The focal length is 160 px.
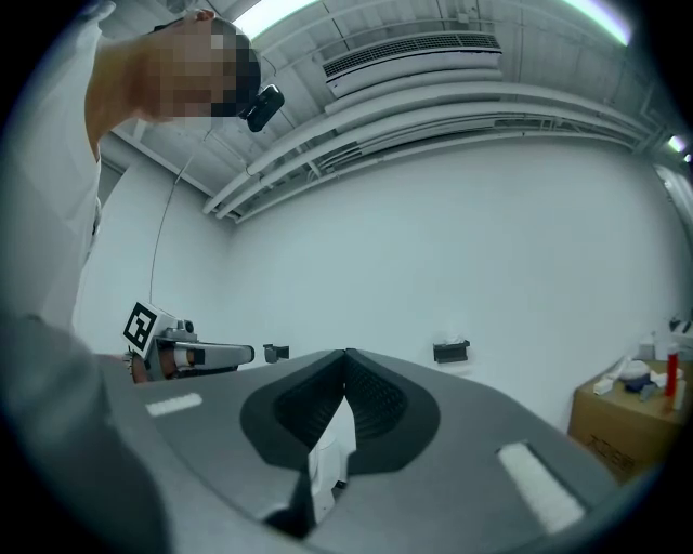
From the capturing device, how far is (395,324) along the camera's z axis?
0.90m

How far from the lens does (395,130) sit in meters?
1.04

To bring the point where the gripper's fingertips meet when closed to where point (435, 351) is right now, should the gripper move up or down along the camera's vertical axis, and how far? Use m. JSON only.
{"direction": "down", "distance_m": 0.354}

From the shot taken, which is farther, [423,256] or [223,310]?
[223,310]

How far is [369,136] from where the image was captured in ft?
3.64

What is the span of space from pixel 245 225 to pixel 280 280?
3.976 feet

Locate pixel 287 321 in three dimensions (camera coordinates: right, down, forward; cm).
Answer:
(-47.1, 37.7, 121.2)

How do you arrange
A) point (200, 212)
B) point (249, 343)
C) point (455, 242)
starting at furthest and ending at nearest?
point (200, 212)
point (249, 343)
point (455, 242)

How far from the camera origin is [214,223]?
5.709ft

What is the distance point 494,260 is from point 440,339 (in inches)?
21.97

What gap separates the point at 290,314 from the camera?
122.0 centimetres

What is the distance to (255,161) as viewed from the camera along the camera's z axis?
1.16 metres

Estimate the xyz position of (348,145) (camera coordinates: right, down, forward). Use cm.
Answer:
(0.5, -112.7, 121.7)

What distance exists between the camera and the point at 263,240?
1645mm

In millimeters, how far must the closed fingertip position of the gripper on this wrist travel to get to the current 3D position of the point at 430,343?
887

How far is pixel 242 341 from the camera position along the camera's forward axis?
1.37m

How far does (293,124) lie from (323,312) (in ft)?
5.54

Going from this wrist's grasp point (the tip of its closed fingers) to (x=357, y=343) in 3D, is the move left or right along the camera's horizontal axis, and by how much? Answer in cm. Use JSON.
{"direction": "right", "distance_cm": 7.0}

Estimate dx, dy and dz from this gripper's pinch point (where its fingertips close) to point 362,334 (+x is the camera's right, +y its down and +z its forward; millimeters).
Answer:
(97, 320, 853)

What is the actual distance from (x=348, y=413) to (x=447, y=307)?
85.3cm

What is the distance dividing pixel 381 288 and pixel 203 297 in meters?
1.91

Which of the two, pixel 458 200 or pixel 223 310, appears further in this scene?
pixel 223 310

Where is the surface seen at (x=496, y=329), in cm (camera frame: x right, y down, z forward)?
(79.2, 29.6, 66.7)

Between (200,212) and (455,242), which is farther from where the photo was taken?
(200,212)

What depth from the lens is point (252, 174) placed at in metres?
1.25

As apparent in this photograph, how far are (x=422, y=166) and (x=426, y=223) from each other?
56.8 cm

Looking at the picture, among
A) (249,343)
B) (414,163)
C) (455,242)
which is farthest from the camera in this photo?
(249,343)
